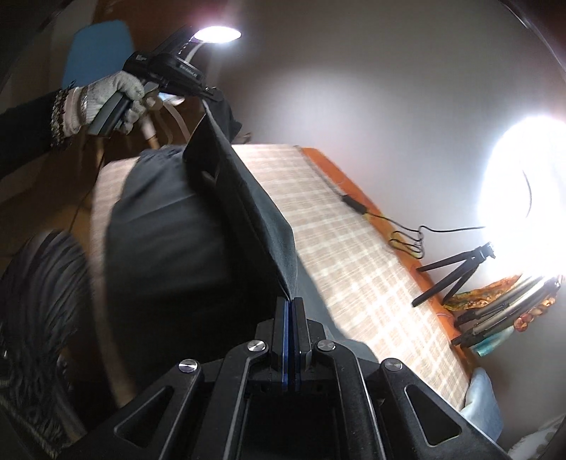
**Camera distance of the spot at pixel (356, 115)? Answer in a sentence.**
I'd say 50.4 cm.

**Of the spot at pixel (434, 193) and the spot at pixel (336, 102), which is a longer way from the camera? Answer in a sentence.**
The spot at pixel (336, 102) is more distant.

**depth of the spot at pixel (315, 344)
Tell me briefly.**
Approximately 8.1 cm.

**How far off is the spot at pixel (433, 273) from whoever took this picture? Tell me briefly.**
Estimated at 44.9 cm.

**Given 20 cm, is the spot at pixel (321, 242) nearer the camera than that? Reply YES or NO.**
NO

**I'm wondering how far the spot at pixel (433, 273) is from the spot at pixel (275, 285). Tell me briefly.**
Just about 48.9 cm.

**Depth reading at the spot at pixel (275, 285)? Tell me briefly.**
Roughly 13.3 cm.

